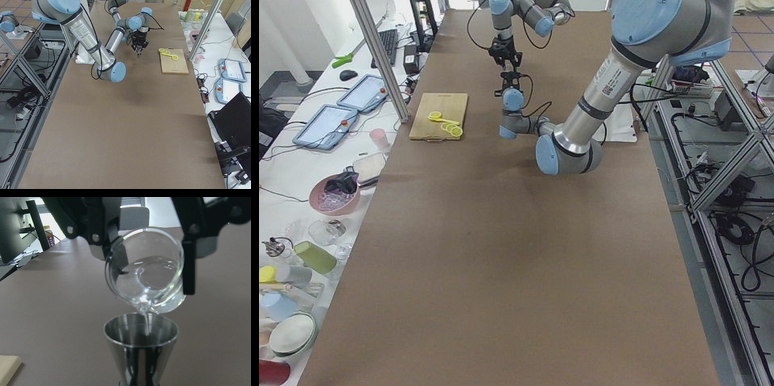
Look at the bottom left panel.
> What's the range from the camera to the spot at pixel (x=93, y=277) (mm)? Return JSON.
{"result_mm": 610}
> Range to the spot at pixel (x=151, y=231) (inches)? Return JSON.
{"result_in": 4.3}
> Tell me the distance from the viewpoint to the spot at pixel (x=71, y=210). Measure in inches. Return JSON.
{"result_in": 4.6}
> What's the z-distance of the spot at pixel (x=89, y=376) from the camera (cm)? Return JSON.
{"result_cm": 29.4}
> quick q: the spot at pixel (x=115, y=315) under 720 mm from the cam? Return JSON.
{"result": true}
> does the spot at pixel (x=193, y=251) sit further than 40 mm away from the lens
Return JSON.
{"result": true}
